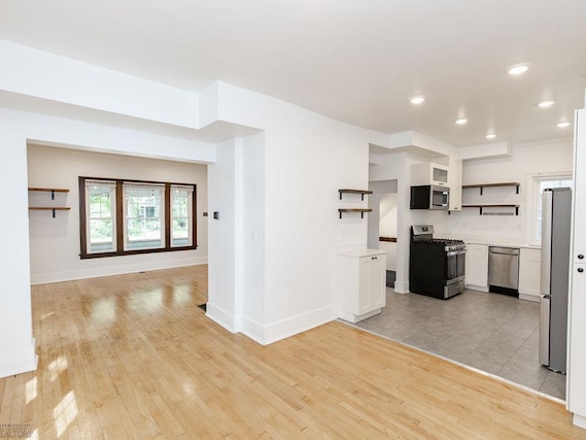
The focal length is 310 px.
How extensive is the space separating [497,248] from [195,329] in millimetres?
5153

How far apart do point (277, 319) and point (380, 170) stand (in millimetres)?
3504

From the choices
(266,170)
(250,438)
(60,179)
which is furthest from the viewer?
(60,179)

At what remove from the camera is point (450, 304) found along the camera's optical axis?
4.77m

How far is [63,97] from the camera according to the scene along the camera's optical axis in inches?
102

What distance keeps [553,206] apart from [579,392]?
1514 mm

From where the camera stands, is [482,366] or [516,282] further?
[516,282]

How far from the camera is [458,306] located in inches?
184

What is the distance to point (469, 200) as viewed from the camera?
6.21 m

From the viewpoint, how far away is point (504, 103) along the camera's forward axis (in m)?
3.50

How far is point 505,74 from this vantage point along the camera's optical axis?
277 centimetres

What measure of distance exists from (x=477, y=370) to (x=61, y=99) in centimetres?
435

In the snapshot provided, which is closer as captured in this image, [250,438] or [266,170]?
[250,438]

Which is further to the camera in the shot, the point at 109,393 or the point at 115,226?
the point at 115,226

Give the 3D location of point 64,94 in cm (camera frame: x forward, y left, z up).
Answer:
(260, 190, 104)

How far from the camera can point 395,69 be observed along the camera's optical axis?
2.71 meters

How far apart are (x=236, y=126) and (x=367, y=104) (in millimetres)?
1532

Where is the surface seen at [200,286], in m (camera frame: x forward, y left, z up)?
(5.89, 1.76, -1.27)

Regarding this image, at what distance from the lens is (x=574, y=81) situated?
2.90 m

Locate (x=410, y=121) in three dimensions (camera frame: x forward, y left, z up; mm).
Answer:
(4202, -1623, 1365)

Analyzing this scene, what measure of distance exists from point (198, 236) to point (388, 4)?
7184mm

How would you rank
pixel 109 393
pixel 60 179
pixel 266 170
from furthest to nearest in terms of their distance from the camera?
1. pixel 60 179
2. pixel 266 170
3. pixel 109 393

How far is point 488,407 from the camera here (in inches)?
90.0
